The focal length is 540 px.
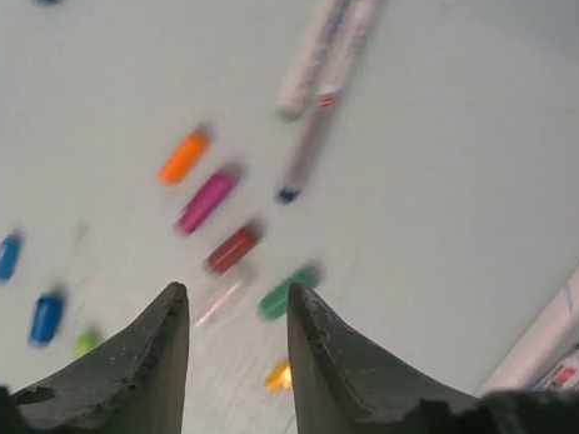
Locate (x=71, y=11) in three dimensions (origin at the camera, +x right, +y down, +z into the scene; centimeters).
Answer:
(-12.9, -12.1, 30.9)

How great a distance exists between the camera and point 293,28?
26.5cm

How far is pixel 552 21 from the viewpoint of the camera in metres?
0.229

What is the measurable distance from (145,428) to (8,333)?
1.079ft

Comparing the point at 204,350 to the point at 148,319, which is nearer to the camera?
the point at 148,319

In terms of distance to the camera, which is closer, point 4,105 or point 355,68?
point 355,68

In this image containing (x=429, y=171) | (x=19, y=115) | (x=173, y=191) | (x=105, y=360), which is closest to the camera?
(x=105, y=360)

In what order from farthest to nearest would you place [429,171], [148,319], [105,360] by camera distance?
1. [429,171]
2. [148,319]
3. [105,360]

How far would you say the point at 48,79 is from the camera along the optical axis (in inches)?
12.64

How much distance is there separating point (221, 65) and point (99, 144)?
0.092m

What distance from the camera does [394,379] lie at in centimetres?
8.2

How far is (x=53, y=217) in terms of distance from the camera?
1.092 ft

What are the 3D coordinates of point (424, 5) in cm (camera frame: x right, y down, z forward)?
(5.9, -9.3, 24.4)

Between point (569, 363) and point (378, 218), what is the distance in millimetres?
100

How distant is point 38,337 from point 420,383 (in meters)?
0.319

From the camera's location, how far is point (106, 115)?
309 mm

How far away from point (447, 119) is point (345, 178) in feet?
0.173

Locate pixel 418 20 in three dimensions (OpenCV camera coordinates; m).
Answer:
(0.056, -0.087, 0.245)

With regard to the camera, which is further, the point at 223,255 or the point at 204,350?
the point at 204,350

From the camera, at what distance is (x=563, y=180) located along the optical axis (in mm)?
234

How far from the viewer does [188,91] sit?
0.289 metres

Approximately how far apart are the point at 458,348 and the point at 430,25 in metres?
0.147

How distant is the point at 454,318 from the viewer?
256 mm
